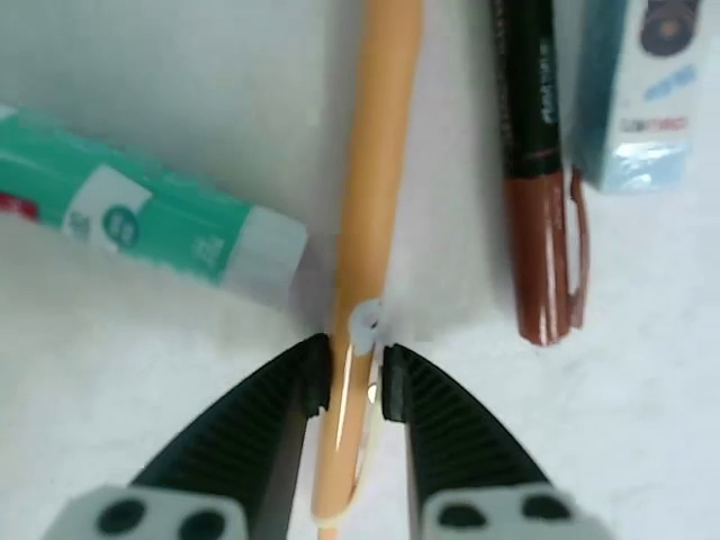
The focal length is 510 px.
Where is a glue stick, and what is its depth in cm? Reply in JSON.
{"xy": [146, 214], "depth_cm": 10.7}
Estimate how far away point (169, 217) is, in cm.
10.8
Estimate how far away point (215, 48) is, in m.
0.114
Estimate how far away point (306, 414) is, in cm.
12.1
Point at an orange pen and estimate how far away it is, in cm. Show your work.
Position in the image: (377, 169)
Edges: (337, 265), (385, 271)
Size in pixels = sqrt((385 - 337)^2 + (271 - 265)^2) = 48 px
Actual size ≈ 1.2 cm
Distance from the camera = focal length * actual size / size in pixels = 510 * 1.2 / 48 = 12.8 cm
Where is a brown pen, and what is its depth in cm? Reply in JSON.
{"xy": [534, 169], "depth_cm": 12.0}
